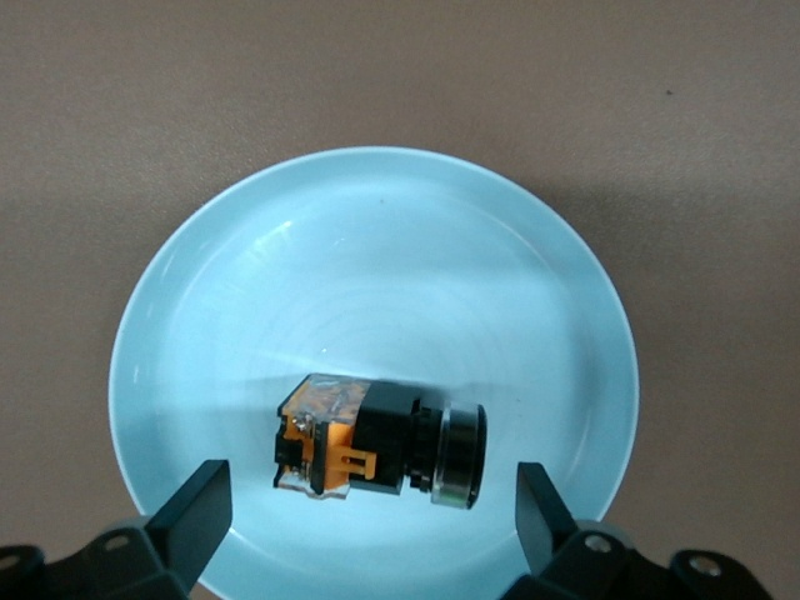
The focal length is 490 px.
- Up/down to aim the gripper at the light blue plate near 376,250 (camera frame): Up.
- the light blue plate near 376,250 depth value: 0.171 m.
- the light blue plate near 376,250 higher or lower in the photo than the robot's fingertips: Higher.
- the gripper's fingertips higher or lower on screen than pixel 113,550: Higher.
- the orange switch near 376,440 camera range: 0.154 m.
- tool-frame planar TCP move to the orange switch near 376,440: 0.002 m right; 0.020 m up.
